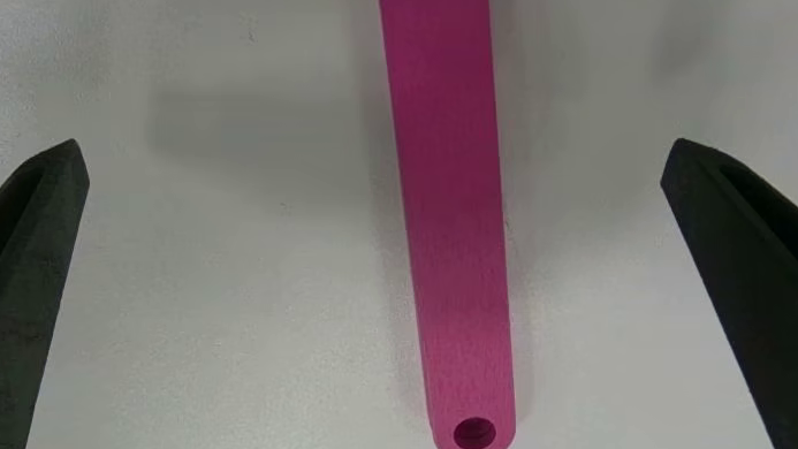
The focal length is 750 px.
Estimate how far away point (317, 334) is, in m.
0.15
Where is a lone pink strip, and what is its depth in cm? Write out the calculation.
Pixel: (443, 135)
Opposite edges: (395, 136), (497, 128)
Size in pixels = √((497 − 395)² + (136 − 128)²) = 102 px
Physical size ≈ 1.8 cm
Distance = focal length × physical size ÷ size in pixels = 750 × 1.8 ÷ 102 = 13.2 cm
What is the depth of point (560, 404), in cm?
16.3
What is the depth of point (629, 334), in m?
0.16
